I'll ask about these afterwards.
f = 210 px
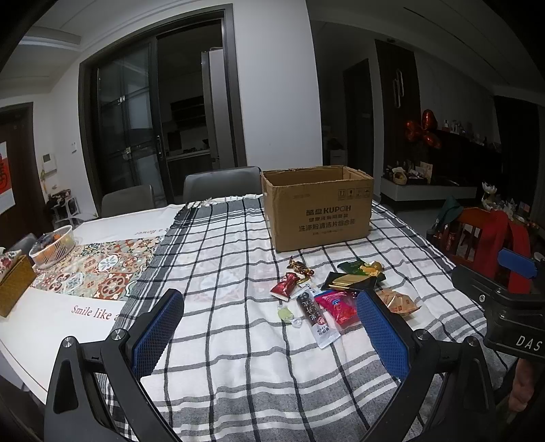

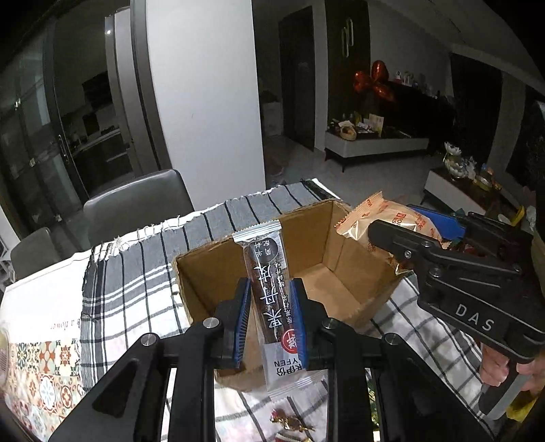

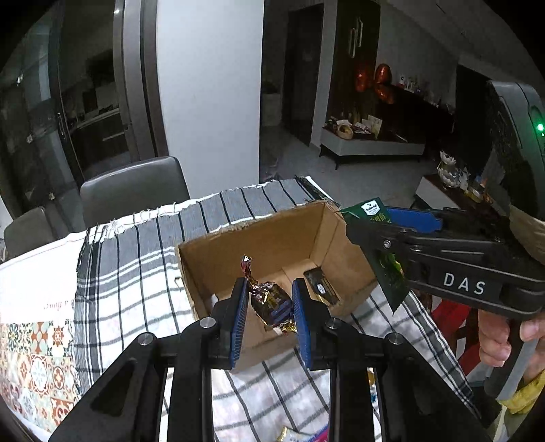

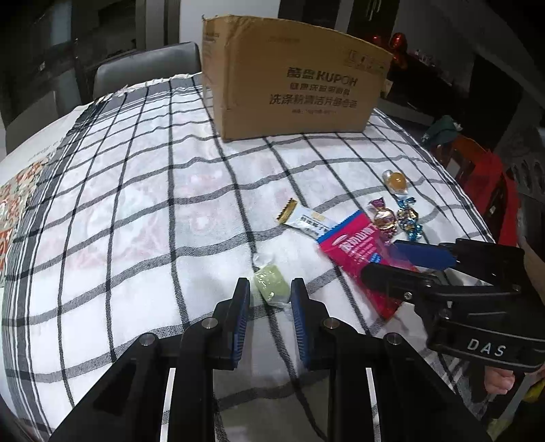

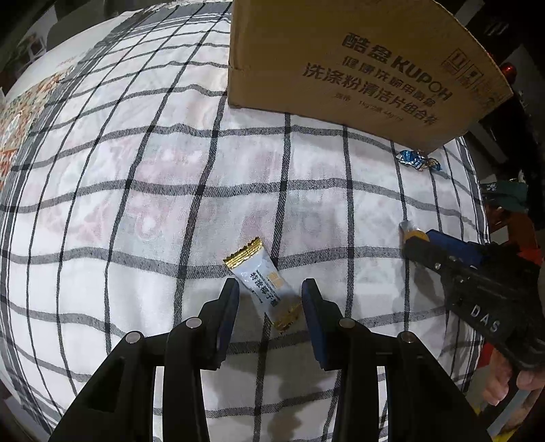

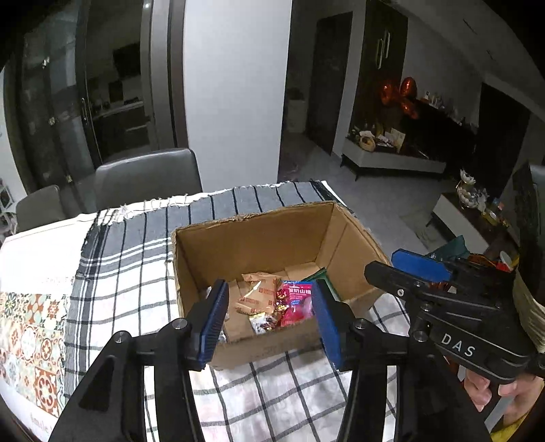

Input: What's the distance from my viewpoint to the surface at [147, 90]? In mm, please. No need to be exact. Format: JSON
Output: {"estimate_mm": 1002}
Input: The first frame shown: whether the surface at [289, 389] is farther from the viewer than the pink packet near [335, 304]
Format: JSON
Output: {"estimate": false}
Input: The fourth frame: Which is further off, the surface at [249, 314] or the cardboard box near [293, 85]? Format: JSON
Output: {"estimate": "cardboard box near [293, 85]"}
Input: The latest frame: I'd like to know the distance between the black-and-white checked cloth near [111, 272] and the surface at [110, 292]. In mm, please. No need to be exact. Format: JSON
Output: {"estimate_mm": 53}
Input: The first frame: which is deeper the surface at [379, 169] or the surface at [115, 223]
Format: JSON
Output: {"estimate": "surface at [379, 169]"}
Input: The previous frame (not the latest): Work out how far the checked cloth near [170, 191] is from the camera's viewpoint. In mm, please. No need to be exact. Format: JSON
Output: {"estimate_mm": 133}
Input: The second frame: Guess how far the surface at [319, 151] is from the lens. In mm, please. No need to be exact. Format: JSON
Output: {"estimate_mm": 2576}
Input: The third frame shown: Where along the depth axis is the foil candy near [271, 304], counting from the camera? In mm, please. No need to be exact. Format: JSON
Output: {"estimate_mm": 114}
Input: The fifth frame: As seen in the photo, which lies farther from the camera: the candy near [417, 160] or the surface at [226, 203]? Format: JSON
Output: {"estimate": "candy near [417, 160]"}
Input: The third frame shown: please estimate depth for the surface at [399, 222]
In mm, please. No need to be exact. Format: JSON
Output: {"estimate_mm": 153}
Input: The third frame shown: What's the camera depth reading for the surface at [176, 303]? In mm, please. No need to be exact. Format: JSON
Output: {"estimate_mm": 341}
